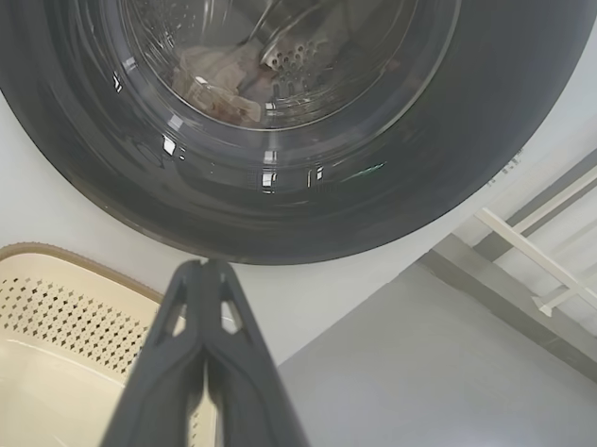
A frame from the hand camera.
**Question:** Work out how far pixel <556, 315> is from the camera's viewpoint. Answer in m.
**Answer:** ~1.70 m

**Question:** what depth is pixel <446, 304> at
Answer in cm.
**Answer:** ~141 cm

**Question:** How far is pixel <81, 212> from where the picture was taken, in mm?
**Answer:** ~466 mm

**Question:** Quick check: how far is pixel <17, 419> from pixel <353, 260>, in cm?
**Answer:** ~39 cm

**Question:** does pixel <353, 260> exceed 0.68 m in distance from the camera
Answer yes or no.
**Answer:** No

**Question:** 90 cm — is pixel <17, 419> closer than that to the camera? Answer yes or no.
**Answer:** Yes

